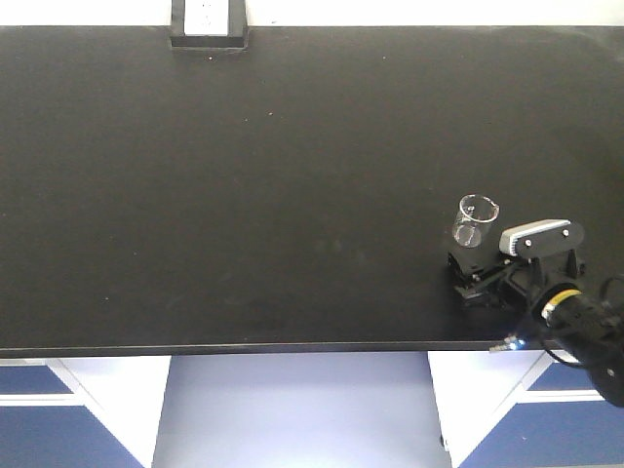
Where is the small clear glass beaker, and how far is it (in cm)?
(475, 211), 64.8 cm
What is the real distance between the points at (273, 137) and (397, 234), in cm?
28.1
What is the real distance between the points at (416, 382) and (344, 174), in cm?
81.3
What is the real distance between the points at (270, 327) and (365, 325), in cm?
11.3
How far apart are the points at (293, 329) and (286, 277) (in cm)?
7.8
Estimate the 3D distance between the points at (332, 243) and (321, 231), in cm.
2.6
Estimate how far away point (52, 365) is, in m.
0.665
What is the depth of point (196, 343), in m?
0.560
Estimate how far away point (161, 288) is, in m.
0.607
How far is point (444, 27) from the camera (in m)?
1.049
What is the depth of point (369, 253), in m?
0.644
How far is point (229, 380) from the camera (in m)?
1.329
